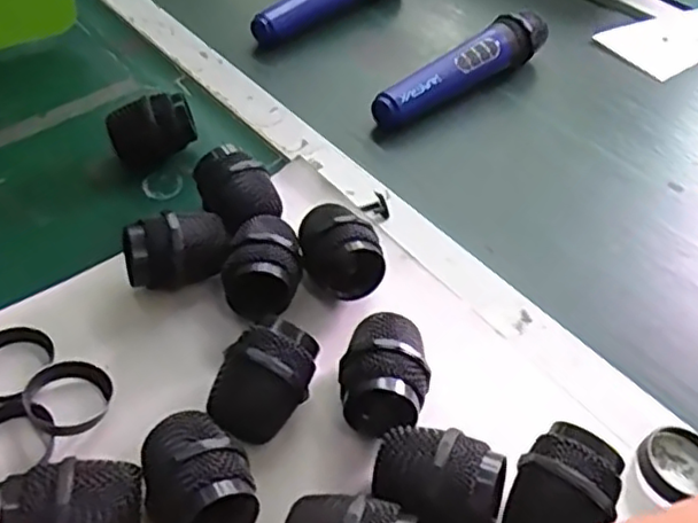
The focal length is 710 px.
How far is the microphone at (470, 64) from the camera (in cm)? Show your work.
Edges: (377, 127), (542, 20)
Physical size parallel to the image plane: about 17.5 cm
Size in pixels = sqrt((542 - 377)^2 + (127 - 20)^2) = 197 px
Depth = focal length * physical size / size in pixels = 710 * 17.5 / 197 = 63.1 cm
